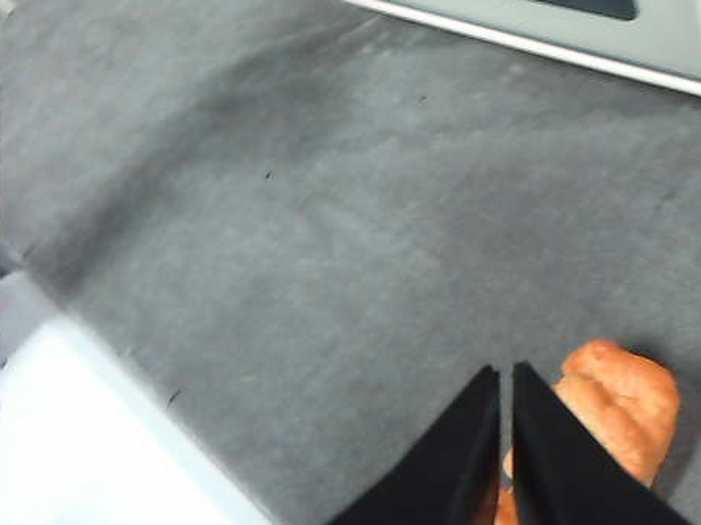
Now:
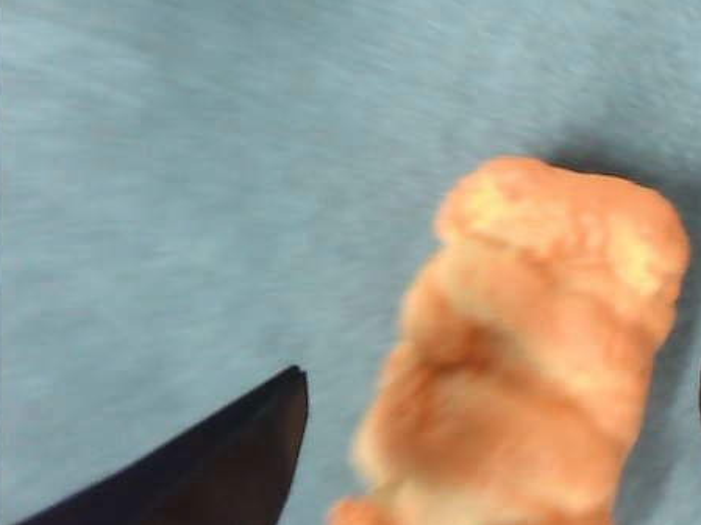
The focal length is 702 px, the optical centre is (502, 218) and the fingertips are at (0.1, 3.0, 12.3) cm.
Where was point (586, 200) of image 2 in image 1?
[631, 366]
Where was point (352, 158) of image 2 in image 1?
[528, 330]
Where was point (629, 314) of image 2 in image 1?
[640, 422]
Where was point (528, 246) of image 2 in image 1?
[600, 381]
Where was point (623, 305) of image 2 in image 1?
[638, 416]
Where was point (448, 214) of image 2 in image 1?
[568, 363]
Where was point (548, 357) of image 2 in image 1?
[598, 431]
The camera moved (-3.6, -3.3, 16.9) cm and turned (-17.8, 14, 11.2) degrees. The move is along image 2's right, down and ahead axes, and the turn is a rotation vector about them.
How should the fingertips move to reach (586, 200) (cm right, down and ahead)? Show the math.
Match in image 1: (631, 366)
Lens distortion: small
With the camera's turn undone = (631, 366) rotated by (17.8, -14, -11.2) degrees = (461, 135)
Disparity in x = 461 − 586 = -125 px
Pixels from centre = 461 − 502 = -41 px
Depth = (focal length × move right − pixels from centre × move ahead) / disparity = (702 × (-3.6) − (-41) × 16.9) / (-125) = (-2527.2 − (-692.9)) / (-125) = -1834.3 / (-125) = 14.7 cm
Right of the camera = (x − centre x) × depth / focal length = (586 − 502) × 14.7 / 702 = 1.8 cm
Down from the camera = (y − centre y) × depth / focal length = (200 − 218) × 14.7 / 702 = -0.4 cm
From the fingertips = (right, down, depth) − fingertips = (1.8, -0.4, 14.7) − (0.1, 3.0, 12.3) = (1.7, -3.4, 2.4) cm
Between the fingers? no
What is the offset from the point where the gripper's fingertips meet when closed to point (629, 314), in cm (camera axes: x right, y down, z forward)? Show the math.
Match in image 1: (640, 422)
Lens distortion: small
With the camera's turn undone = (640, 422) rotated by (17.8, -14, -11.2) degrees = (479, 185)
Disparity in x = 479 − 629 = -150 px
Pixels from centre = 479 − 502 = -23 px
Depth = (focal length × move right − pixels from centre × move ahead) / disparity = (702 × (-3.6) − (-23) × 16.9) / (-150) = (-2527.2 − (-388.7)) / (-150) = -2138.5 / (-150) = 14.3 cm
Right of the camera = (x − centre x) × depth / focal length = (629 − 502) × 14.3 / 702 = 2.6 cm
Down from the camera = (y − centre y) × depth / focal length = (314 − 218) × 14.3 / 702 = 2.0 cm
From the fingertips = (right, down, depth) − fingertips = (2.6, 2.0, 14.3) − (0.1, 3.0, 12.3) = (2.5, -1.0, 2.0) cm
Between the fingers? no
